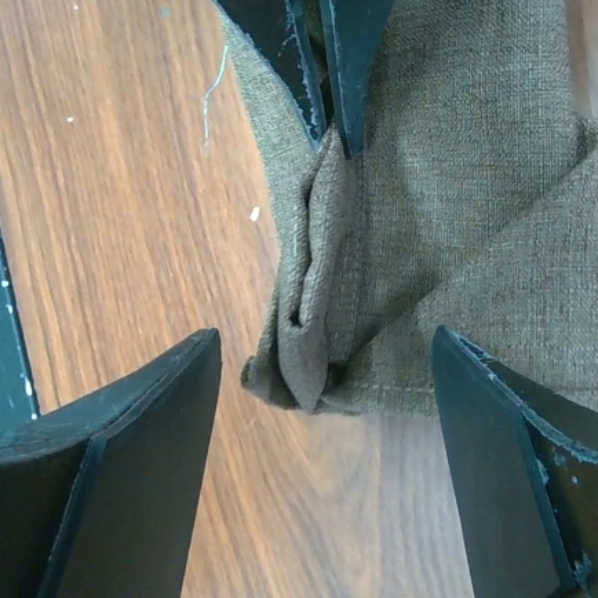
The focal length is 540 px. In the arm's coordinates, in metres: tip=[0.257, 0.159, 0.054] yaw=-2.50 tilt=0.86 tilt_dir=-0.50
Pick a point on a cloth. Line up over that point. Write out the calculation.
Cloth: at (466, 222)
Going straight down, the gripper lands at: (361, 323)
Gap right in the picture: about 0.031 m
Gap up in the picture: about 0.033 m
Picture right, in the arm's axes = (cos(yaw), sin(yaw)) = (cos(-2.50), sin(-2.50)) = (-0.801, -0.598)
Picture up, in the arm's axes = (-sin(yaw), cos(yaw)) = (0.598, -0.801)
Move = gap right * picture right + gap up * picture up = 0.031 * (-0.801, -0.598) + 0.033 * (0.598, -0.801) = (-0.005, -0.045) m
New position = tip + move = (0.257, 0.159) + (-0.005, -0.045) = (0.252, 0.114) m
Length of the move = sqrt((-0.005)^2 + (-0.045)^2) = 0.045 m
Lined up before the move (within 0.02 m)? 0.045 >= 0.02, so no
